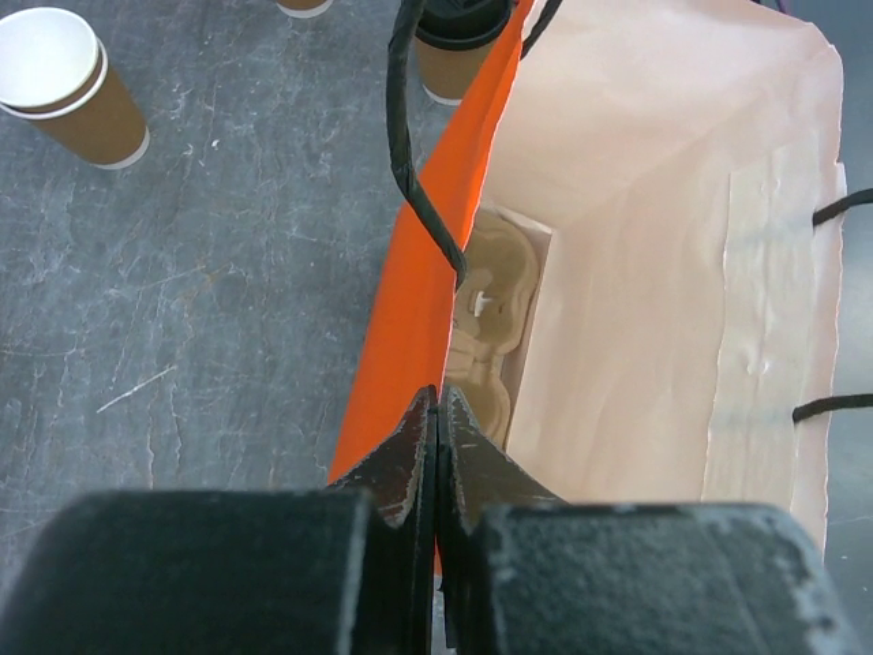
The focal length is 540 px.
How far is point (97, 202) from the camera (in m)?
0.47
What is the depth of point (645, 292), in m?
0.30
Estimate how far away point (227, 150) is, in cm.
49.1
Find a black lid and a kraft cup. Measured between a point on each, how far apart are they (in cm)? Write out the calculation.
Black lid: pixel (453, 23), depth ≈ 40.7 cm
Kraft cup: pixel (62, 85), depth ≈ 38.7 cm
Gap in the image plane ≈ 29.2 cm
Depth gap = 40.7 - 38.7 = 2.0 cm
Distance = √(gap in the image plane² + depth gap²) = √(29.2² + 2.0²) = 29.3 cm
